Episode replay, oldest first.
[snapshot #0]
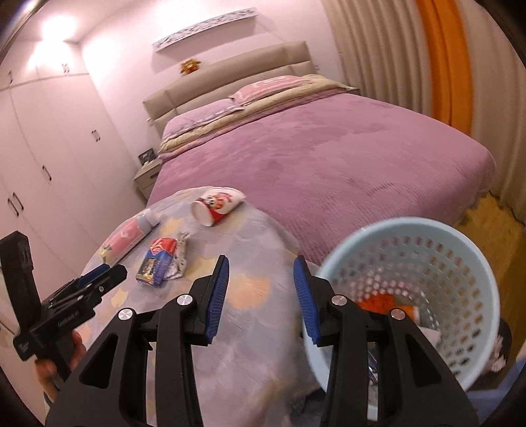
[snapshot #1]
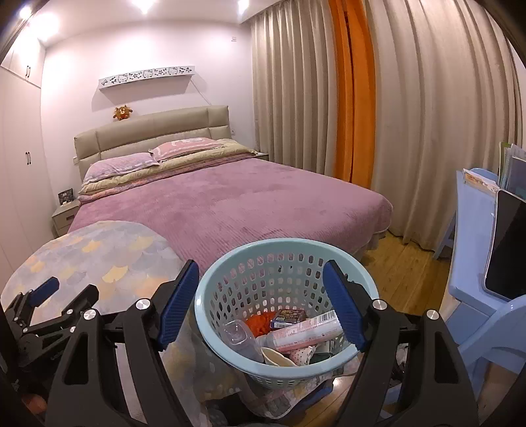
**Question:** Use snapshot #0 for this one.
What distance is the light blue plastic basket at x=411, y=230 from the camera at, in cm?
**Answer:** 24 centimetres.

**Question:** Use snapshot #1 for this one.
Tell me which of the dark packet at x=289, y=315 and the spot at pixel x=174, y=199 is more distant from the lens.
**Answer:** The spot at pixel x=174, y=199.

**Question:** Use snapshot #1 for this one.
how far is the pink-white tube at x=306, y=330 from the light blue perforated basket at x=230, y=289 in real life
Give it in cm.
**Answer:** 15 centimetres.

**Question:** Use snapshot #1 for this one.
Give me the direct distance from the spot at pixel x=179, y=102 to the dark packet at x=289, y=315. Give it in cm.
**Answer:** 253 centimetres.

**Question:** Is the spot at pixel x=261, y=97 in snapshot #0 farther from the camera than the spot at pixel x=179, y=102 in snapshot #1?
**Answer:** Nope.

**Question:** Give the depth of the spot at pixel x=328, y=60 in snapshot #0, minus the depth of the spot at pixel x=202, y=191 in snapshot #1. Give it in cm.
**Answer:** 73 centimetres.

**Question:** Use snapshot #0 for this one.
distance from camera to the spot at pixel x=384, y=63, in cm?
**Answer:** 127 centimetres.

